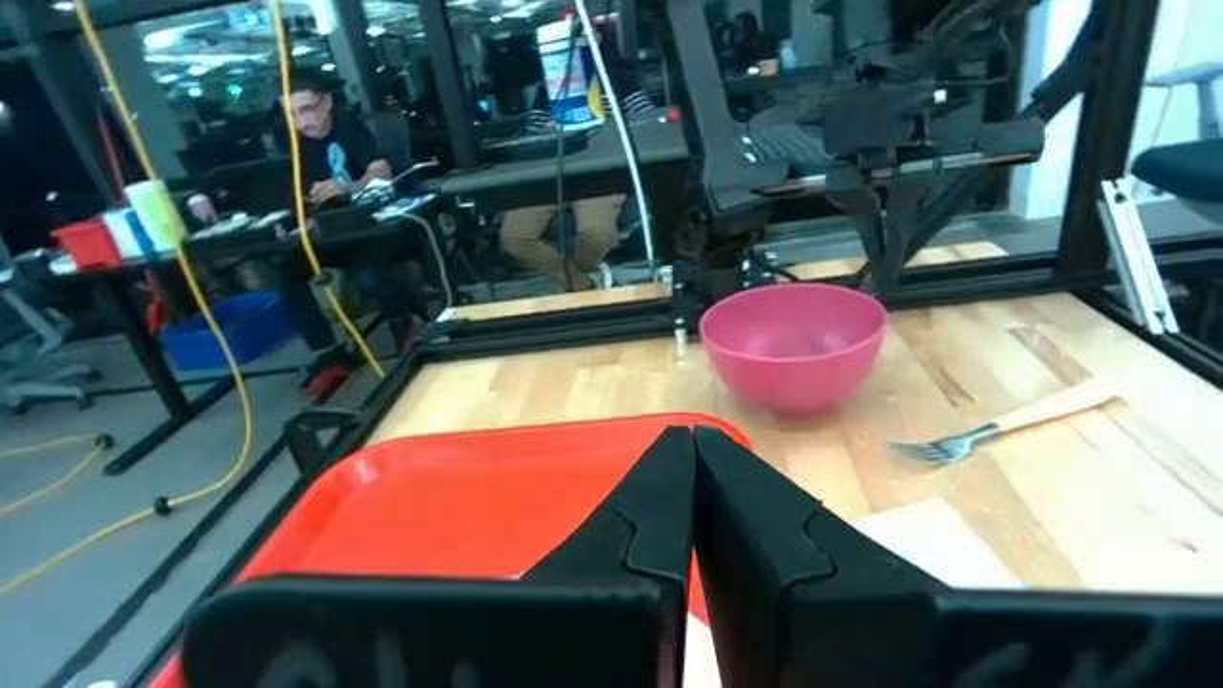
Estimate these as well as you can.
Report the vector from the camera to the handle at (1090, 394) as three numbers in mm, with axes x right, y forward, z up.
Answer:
[367, 475, -34]
